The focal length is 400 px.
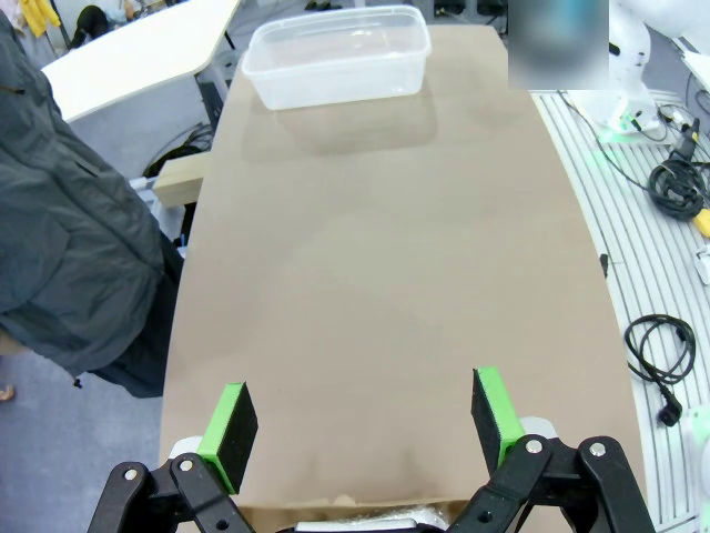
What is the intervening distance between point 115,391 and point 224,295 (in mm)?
1349

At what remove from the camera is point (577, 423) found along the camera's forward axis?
1.313 ft

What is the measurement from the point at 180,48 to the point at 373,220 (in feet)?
2.755

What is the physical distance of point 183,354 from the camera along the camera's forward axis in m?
0.499

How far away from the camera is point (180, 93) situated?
2.408 meters

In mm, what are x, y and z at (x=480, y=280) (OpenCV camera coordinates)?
(158, 10, 502)

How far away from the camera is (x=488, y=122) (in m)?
0.637

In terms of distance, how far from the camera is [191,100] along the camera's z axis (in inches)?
91.96

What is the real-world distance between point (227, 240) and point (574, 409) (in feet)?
1.710

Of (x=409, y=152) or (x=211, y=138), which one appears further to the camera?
(x=211, y=138)

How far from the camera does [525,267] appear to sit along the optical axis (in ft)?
1.651

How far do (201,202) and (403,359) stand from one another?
16.09 inches

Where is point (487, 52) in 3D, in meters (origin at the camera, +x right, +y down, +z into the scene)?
(0.275, -0.467, 0.739)

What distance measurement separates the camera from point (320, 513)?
39.0 cm

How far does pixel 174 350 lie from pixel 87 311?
7.89 inches

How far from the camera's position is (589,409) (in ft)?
1.332

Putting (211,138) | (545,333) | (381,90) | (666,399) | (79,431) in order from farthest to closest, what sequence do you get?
(211,138)
(79,431)
(381,90)
(666,399)
(545,333)

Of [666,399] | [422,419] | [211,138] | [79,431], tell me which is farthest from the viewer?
[211,138]

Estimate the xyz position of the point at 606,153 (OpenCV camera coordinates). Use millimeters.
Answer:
(546, -262, 745)

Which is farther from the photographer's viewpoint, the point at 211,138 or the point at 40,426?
the point at 211,138

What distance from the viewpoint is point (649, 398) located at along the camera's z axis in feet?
1.668

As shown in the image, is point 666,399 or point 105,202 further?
point 105,202

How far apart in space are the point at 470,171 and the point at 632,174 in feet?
1.465
